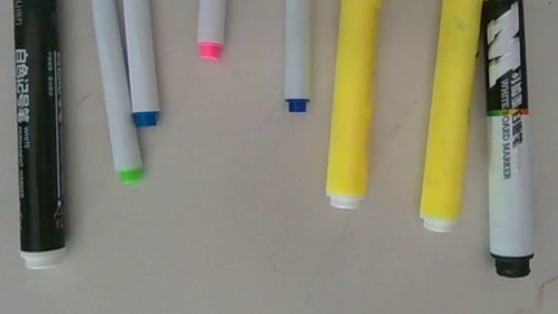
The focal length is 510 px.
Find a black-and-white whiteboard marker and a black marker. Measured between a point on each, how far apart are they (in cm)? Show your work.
Black-and-white whiteboard marker: pixel (511, 210), depth ≈ 19.8 cm
Black marker: pixel (37, 54), depth ≈ 18.3 cm
Offset in the image plane ≈ 18.6 cm
Depth offset = 19.8 - 18.3 = 1.5 cm
Total distance = sqrt(offset in the image plane^2 + depth offset^2) = sqrt(18.6^2 + 1.5^2) = 18.7 cm
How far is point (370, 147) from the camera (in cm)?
20.5
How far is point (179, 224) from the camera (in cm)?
20.4
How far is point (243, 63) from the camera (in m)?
0.200
